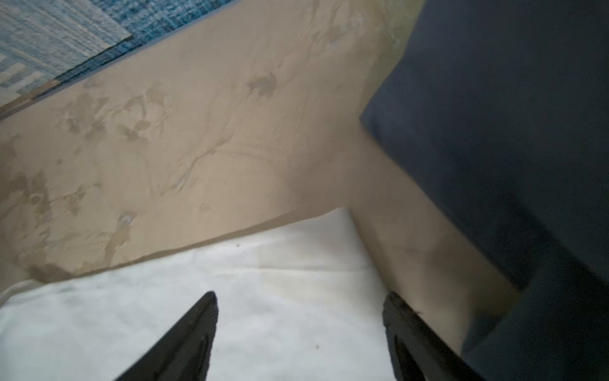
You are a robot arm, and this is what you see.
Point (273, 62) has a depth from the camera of 15.3 cm.
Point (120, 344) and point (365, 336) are 19.8 cm apart.
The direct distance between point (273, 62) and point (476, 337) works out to 19.1 cm.
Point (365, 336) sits 12.1 cm from the camera.
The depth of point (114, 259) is 18.8 cm.
